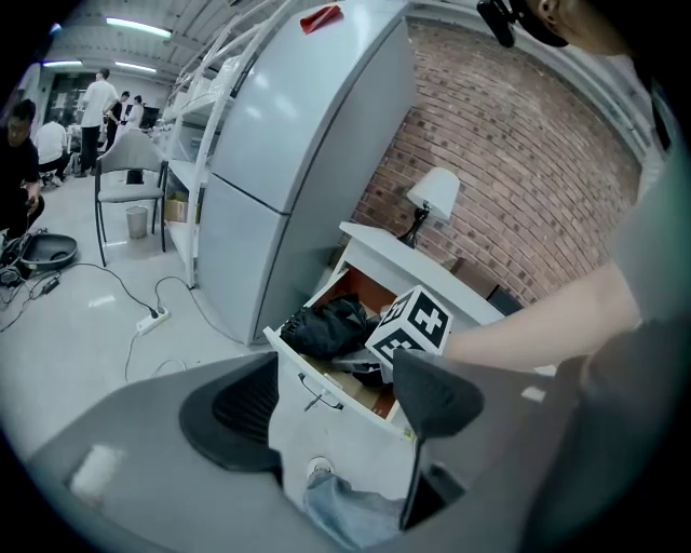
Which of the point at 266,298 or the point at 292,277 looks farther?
the point at 292,277

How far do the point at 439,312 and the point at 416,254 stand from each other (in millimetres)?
489

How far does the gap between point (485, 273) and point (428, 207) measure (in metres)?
0.413

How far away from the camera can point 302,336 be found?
0.908ft

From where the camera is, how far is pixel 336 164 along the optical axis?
48.9 cm

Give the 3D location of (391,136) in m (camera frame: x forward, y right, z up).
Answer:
(0.669, 0.245, 0.712)

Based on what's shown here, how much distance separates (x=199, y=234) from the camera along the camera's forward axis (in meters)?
0.671

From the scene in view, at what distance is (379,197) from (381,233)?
1.306ft

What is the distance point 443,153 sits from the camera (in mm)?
673

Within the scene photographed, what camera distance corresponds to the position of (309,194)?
47.8cm

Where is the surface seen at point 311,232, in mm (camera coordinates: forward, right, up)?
(634, -128, 170)

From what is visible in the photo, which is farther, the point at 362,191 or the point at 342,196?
the point at 362,191

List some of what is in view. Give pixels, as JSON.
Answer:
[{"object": "umbrella", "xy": [324, 327]}]

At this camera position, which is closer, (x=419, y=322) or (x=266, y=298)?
(x=419, y=322)

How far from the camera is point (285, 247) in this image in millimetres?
545

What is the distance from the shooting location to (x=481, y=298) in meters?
0.603

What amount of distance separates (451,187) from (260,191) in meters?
0.726

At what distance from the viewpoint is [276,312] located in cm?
78.2
